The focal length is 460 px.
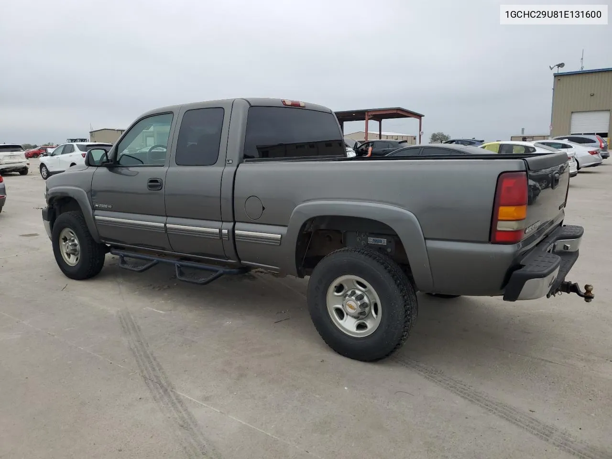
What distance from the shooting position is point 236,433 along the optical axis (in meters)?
2.63

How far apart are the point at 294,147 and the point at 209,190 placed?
960 mm

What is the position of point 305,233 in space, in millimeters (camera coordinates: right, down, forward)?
(-6, 29, 3723)

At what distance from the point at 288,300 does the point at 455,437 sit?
2.56m

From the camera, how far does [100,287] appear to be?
5.35 m

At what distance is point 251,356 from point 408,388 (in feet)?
3.99

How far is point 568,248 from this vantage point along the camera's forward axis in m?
3.66

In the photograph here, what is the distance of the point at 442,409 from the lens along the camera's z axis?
2.85 m

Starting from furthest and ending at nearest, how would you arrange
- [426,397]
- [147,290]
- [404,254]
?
1. [147,290]
2. [404,254]
3. [426,397]

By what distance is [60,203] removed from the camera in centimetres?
573

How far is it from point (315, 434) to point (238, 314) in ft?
6.67

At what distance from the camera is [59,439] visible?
2.60 m

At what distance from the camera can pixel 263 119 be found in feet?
13.9

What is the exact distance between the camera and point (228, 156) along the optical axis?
401 cm

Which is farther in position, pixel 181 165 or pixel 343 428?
pixel 181 165

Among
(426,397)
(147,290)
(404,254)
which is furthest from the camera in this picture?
(147,290)

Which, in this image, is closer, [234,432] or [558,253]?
[234,432]

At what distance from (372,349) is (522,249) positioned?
1225 mm

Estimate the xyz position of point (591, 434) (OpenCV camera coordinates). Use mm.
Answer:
(1582, 1139, 2562)

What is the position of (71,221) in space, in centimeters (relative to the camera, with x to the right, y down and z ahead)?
(-271, -10, 535)

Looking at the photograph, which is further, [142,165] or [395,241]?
[142,165]

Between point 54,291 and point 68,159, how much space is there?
17334mm

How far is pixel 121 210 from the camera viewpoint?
482cm
